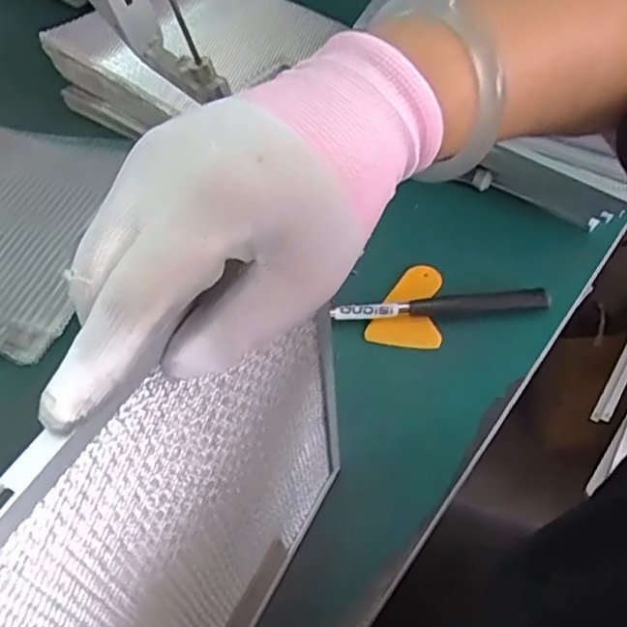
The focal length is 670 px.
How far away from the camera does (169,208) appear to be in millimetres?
200

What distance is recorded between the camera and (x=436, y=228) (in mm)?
815

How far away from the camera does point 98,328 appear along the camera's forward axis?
7.77 inches

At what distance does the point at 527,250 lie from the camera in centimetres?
78.1

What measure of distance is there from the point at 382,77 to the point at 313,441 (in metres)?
0.294

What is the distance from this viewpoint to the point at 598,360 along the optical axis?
3.679 ft

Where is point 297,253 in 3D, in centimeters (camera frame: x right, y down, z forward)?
(-0.5, -2.0, 22.1)

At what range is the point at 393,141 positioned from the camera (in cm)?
23.7

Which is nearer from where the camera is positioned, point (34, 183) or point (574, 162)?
point (574, 162)

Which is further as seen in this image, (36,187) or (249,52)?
(249,52)

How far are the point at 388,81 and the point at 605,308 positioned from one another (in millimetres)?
1100

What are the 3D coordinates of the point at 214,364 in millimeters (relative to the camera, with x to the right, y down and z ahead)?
(-36, 18, 241)

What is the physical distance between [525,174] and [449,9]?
0.458 meters

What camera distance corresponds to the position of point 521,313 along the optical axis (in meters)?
0.634

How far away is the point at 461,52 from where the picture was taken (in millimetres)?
248

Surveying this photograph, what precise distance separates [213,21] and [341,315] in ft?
1.474

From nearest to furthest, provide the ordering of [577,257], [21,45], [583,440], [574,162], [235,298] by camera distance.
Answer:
[235,298] < [574,162] < [577,257] < [21,45] < [583,440]

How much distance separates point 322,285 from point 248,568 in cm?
29.6

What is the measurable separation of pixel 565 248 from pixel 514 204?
0.075 metres

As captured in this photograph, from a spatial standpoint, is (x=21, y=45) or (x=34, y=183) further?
(x=21, y=45)

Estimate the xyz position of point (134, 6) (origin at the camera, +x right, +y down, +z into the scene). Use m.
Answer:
(-0.091, -0.156, 0.339)

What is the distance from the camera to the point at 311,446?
0.470m

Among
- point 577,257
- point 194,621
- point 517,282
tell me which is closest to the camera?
point 194,621
